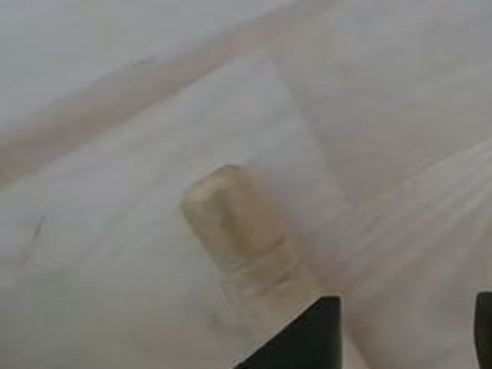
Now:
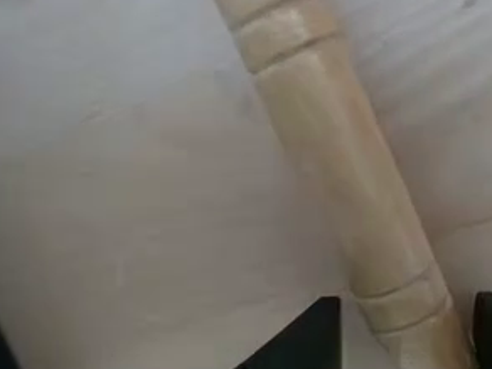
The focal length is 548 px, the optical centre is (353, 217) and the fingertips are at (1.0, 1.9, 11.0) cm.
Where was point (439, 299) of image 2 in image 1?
out of view
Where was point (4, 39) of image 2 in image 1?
[4, 293]
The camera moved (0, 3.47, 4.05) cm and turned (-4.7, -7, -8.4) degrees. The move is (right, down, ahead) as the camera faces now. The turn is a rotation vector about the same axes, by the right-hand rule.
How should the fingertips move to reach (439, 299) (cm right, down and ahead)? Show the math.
Same point in image 1: out of view, so can't triangulate
Depth by eye ≈ 10.3 cm
Right of the camera = (x - centre x) · depth / focal length = (439 - 353) · 10.3 / 548 = 1.6 cm
Down from the camera = (y - centre y) · depth / focal length = (299 - 217) · 10.3 / 548 = 1.5 cm
Offset = (right, down, depth) - fingertips = (1.6, 1.5, 10.3) - (1.0, 1.9, 11.0) = (0.6, -0.4, -0.7) cm
Between the fingers? yes
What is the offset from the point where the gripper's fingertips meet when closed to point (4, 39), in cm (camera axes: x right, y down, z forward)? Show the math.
Same point in image 1: (4, 293)
Lens distortion: small
Corrected for the turn = (4, 293) rotated by (4.7, 7, 8.4) degrees = (89, 201)
Parallax in y = 201 - 39 = 162 px
Pixels from centre = 201 - 217 = -16 px
Depth = (focal length · move down - pixels from centre · move ahead) / parallax = (548 · 3.47 - (-16) · 4.05) / 162 = (1901.56 - (-64.8)) / 162 = 1966.36 / 162 = 12.1 cm
Right of the camera = (x - centre x) · depth / focal length = (4 - 353) · 12.1 / 548 = -7.7 cm
Down from the camera = (y - centre y) · depth / focal length = (39 - 217) · 12.1 / 548 = -3.9 cm
Offset = (right, down, depth) - fingertips = (-7.7, -3.9, 12.1) - (1.0, 1.9, 11.0) = (-8.7, -5.8, 1.1) cm
Between the fingers? no
